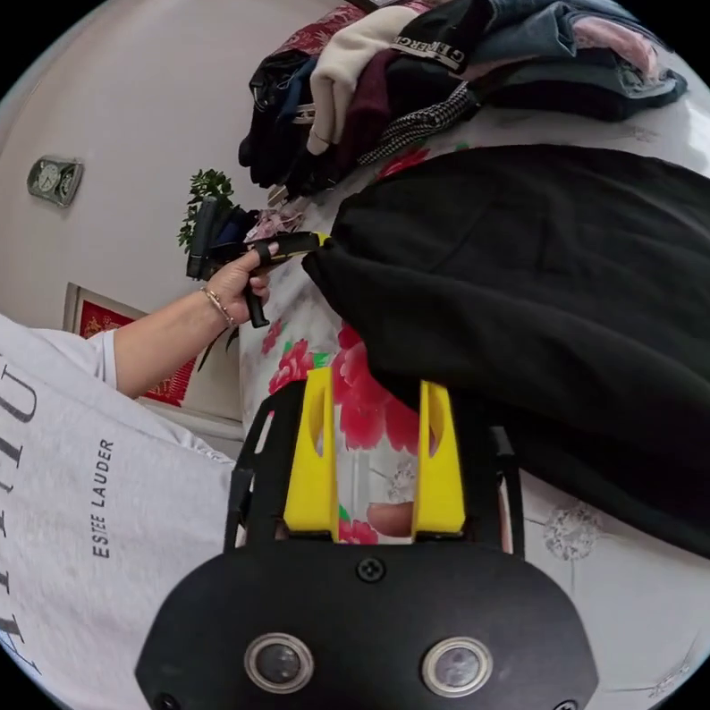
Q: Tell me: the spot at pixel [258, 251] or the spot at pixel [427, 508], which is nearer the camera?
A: spot at pixel [427, 508]
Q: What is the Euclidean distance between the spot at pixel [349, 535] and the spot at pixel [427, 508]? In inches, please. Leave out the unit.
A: 6.7
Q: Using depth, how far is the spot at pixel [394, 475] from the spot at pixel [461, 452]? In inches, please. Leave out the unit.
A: 4.9
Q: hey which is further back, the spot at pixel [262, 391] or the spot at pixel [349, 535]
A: spot at pixel [262, 391]
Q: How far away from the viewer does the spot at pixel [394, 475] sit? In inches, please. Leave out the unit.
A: 7.1
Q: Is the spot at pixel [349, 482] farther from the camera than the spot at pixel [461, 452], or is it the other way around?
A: spot at pixel [349, 482]
